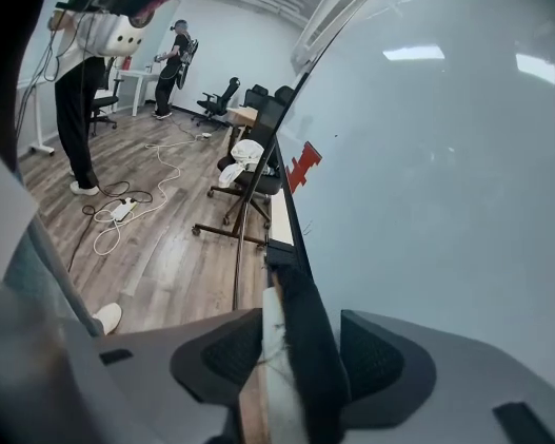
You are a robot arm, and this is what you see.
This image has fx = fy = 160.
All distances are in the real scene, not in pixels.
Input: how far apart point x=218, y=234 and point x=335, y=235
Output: 1216 millimetres
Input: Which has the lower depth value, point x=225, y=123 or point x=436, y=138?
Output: point x=436, y=138
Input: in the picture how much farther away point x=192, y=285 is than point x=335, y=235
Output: 724 millimetres
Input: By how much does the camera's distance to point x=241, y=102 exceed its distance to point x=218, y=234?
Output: 1827 millimetres
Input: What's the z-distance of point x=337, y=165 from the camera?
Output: 181 millimetres
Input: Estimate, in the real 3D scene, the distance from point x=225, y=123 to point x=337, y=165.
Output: 4096 millimetres
